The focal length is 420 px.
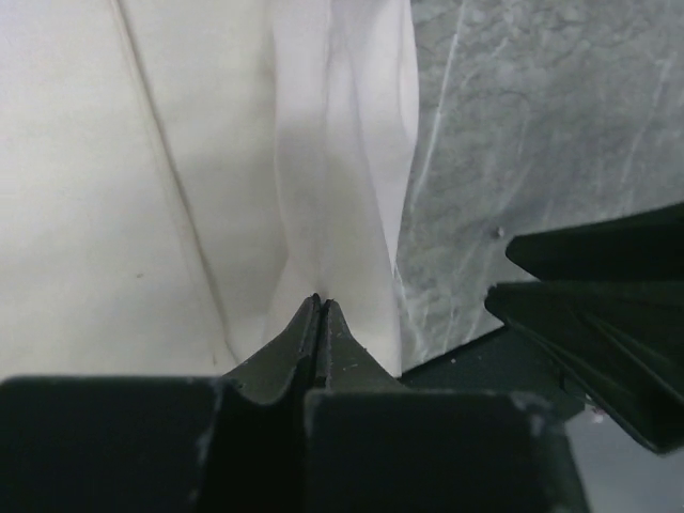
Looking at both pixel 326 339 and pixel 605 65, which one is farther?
pixel 605 65

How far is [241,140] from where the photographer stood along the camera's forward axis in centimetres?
18.3

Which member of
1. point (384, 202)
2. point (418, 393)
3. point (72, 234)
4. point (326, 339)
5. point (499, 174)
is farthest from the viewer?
point (499, 174)

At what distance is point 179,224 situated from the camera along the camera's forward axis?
17.9 centimetres

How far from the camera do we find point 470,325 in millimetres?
293

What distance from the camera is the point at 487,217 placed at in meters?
0.28

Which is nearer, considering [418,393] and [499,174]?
[418,393]

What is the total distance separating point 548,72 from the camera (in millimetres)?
273

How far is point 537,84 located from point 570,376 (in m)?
0.20

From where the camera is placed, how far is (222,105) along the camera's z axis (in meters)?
0.17

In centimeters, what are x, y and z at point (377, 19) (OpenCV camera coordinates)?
(1.7, -11.1, 19.2)

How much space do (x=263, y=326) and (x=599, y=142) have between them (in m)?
0.29

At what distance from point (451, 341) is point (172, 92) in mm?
224

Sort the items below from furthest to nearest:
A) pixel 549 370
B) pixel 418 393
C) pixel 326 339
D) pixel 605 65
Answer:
pixel 549 370 → pixel 605 65 → pixel 326 339 → pixel 418 393

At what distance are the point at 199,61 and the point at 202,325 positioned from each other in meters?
0.11

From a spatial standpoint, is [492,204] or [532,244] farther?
[492,204]

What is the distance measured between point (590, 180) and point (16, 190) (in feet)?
1.19

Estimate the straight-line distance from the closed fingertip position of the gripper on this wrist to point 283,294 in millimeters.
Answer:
64

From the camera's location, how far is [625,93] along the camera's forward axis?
12.70 inches

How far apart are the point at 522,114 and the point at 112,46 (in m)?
0.23

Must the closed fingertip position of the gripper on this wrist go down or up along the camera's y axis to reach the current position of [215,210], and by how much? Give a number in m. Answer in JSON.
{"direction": "up", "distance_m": 0.040}

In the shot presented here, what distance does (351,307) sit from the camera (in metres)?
0.22

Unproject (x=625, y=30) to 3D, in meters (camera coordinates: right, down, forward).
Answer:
(0.210, -0.168, 0.304)

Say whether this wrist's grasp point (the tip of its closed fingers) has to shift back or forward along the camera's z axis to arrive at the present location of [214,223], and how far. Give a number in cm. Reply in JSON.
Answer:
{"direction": "forward", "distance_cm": 3.8}

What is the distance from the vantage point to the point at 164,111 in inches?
6.50

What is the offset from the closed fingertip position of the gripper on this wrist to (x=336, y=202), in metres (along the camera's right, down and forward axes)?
(0.004, -0.045, 0.050)

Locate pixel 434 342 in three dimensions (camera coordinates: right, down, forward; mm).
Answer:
(62, 55, 278)
